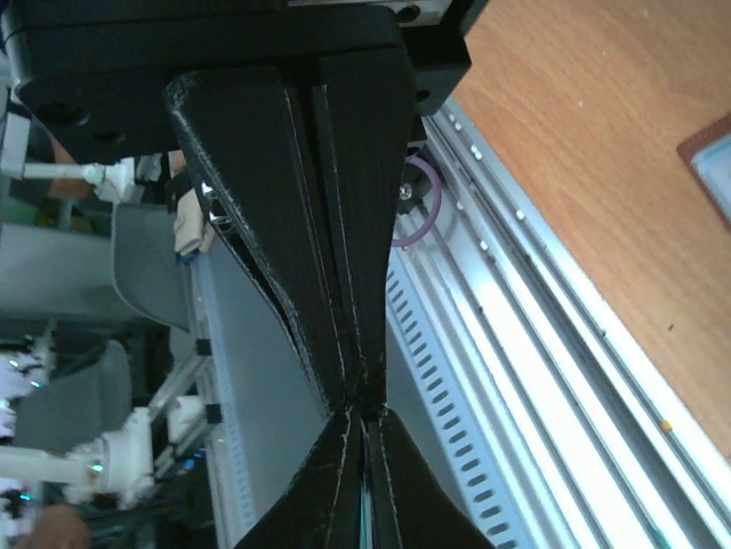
> Along the viewing direction, how far away is the point at (588, 34) (m)?
0.303 metres or so.
> What is the Euclidean distance between the point at (588, 34) and the point at (667, 41) (m)?
About 0.053 metres apart.
> Compare the depth of the point at (704, 439) and the point at (330, 125); which is closer to the camera?
The nearer one is the point at (330, 125).
> Farther one, the point at (676, 351) or the point at (34, 295)?
The point at (34, 295) is the more distant one.
> Compute the depth of the point at (80, 268) in camera coordinates. Use m.
The camera is 2.911 metres from the point at (80, 268).
> Guess how far the point at (667, 41) is from the lens. Use m.
That's 0.264 metres.
> How long would a straight line from the point at (330, 125) to the point at (80, 268) be (m)?
Close to 3.371 metres.
